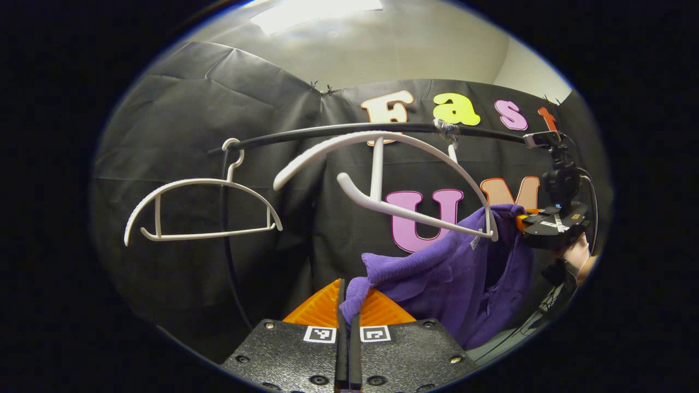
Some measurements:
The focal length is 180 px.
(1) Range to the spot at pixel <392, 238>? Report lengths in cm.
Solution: Around 61.4 centimetres
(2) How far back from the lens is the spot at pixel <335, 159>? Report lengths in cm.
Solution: Around 78.9 centimetres
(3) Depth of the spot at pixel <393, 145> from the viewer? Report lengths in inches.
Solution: Around 28.1 inches
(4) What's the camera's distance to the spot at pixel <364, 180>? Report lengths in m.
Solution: Around 0.715 metres
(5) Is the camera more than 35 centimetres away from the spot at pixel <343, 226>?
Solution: Yes
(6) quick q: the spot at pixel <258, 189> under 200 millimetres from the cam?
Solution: No
